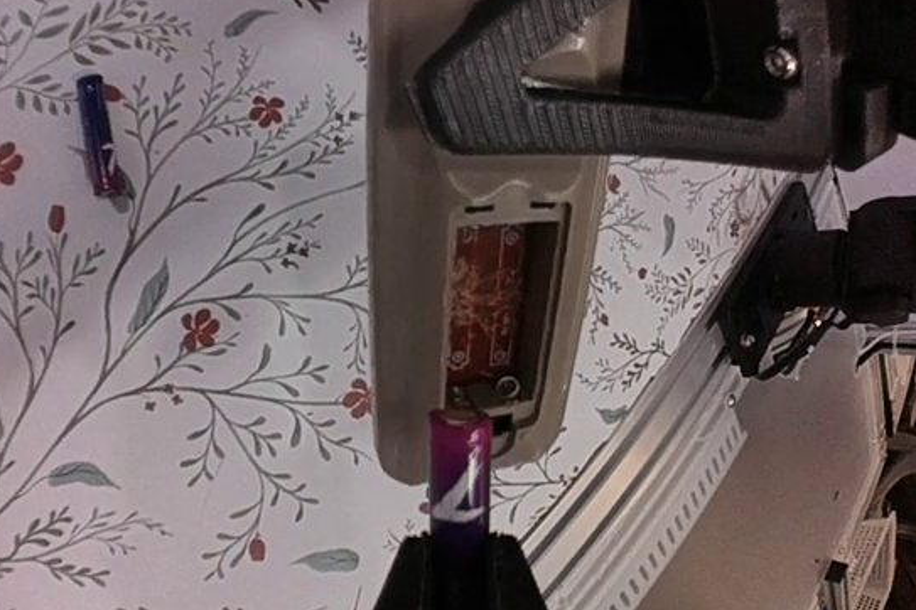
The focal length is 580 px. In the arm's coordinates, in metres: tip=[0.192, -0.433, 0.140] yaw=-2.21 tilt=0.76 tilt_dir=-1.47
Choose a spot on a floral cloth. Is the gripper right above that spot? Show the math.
Floral cloth: at (161, 501)
Spot straight below the gripper: (459, 563)
Gap right in the image ≈ -0.038 m
Gap up in the image ≈ -0.031 m (measured parallel to the ground, though from here the point appears above the landing spot)
Image right, in the arm's axes = (cos(yaw), sin(yaw)) = (cos(-2.21), sin(-2.21)) = (-0.597, -0.803)
Image up, in the arm's axes = (-sin(yaw), cos(yaw)) = (0.803, -0.597)
Move = gap right × image right + gap up × image up = -0.038 × (-0.597, -0.803) + (-0.031) × (0.803, -0.597) = (-0.002, 0.049) m
Goal = tip + move = (0.192, -0.433) + (-0.002, 0.049) = (0.190, -0.384) m
Length of the move = √((-0.002)² + 0.049²) = 0.049 m
Lined up (within 0.02 m)? 0.049 ≥ 0.02, so no
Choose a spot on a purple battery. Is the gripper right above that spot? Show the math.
Purple battery: at (459, 476)
Spot straight below the gripper: (459, 563)
Gap right in the image ≈ -0.004 m
Gap up in the image ≈ 0.019 m
Image right, in the arm's axes = (cos(yaw), sin(yaw)) = (cos(-2.21), sin(-2.21)) = (-0.597, -0.803)
Image up, in the arm's axes = (-sin(yaw), cos(yaw)) = (0.803, -0.597)
Move = gap right × image right + gap up × image up = -0.004 × (-0.597, -0.803) + 0.019 × (0.803, -0.597) = (0.018, -0.008) m
Goal = tip + move = (0.192, -0.433) + (0.018, -0.008) = (0.210, -0.441) m
Length of the move = √(0.018² + (-0.008)²) = 0.01970 m
Lined up (within 0.02 m)? 0.01970 < 0.02, so yes
